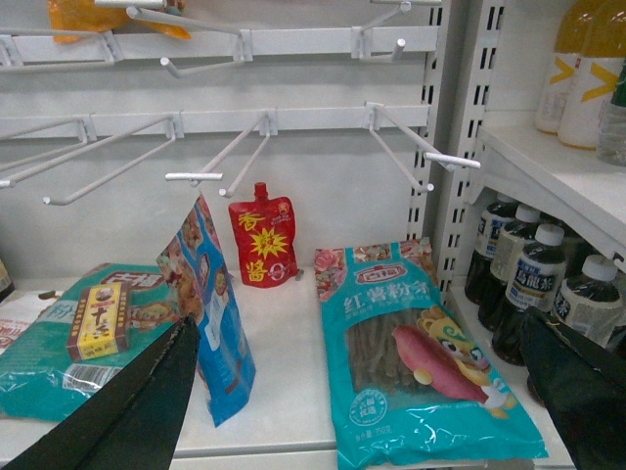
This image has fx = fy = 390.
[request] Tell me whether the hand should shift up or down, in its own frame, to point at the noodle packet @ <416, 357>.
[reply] Down
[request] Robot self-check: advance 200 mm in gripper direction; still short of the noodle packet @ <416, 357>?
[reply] Yes
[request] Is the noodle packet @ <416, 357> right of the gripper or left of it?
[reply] Right
